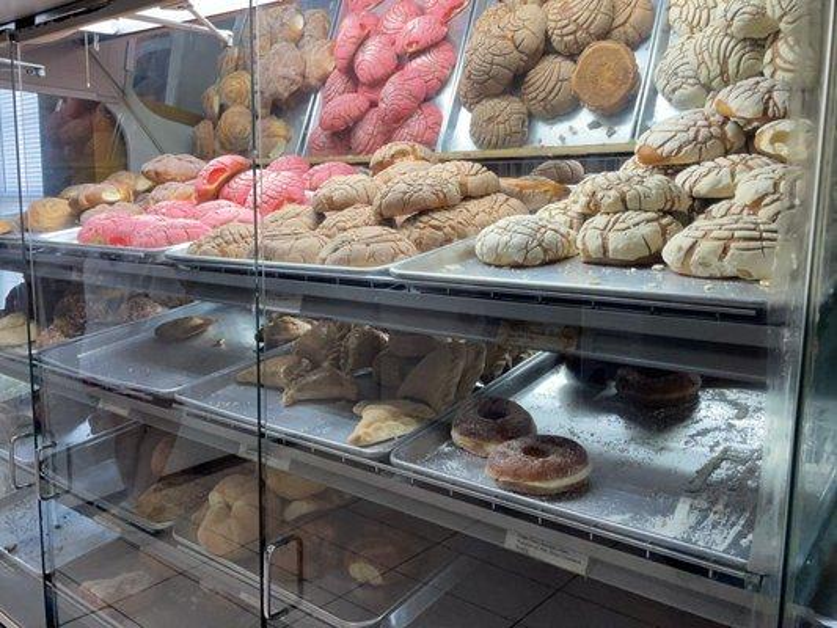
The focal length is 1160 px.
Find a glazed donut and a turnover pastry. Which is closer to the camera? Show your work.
Glazed donut: at (539, 465), depth ≈ 128.7 cm
Turnover pastry: at (387, 419), depth ≈ 150.3 cm
Compare the depths: 128.7 < 150.3
Closer to the camera: glazed donut
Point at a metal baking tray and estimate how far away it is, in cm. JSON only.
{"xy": [577, 280], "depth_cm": 124.7}
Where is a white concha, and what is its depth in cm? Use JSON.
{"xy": [724, 248], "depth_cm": 118.5}
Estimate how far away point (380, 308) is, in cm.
140.8
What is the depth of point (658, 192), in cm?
129.8
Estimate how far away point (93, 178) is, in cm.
200.3
